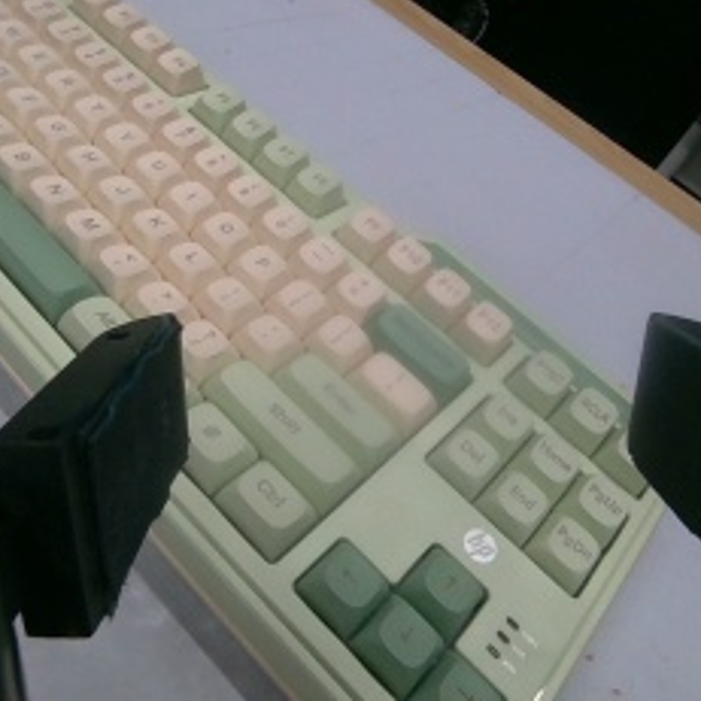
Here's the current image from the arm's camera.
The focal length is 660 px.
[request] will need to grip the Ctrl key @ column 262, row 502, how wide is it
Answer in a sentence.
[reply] The real-world width of the Ctrl key @ column 262, row 502 is close to 2.1 centimetres.
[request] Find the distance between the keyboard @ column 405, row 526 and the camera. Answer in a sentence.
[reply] Relative to the camera, the keyboard @ column 405, row 526 sits at a depth of 18.4 centimetres.
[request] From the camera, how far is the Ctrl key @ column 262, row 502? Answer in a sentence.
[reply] The Ctrl key @ column 262, row 502 lies at roughly 17.0 centimetres from the camera.
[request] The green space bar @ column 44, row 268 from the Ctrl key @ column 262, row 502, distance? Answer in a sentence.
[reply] Between the green space bar @ column 44, row 268 and the Ctrl key @ column 262, row 502, the distance is 9.7 centimetres.
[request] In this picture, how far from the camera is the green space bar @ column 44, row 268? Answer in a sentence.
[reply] The distance from the camera to the green space bar @ column 44, row 268 is 19.6 centimetres.
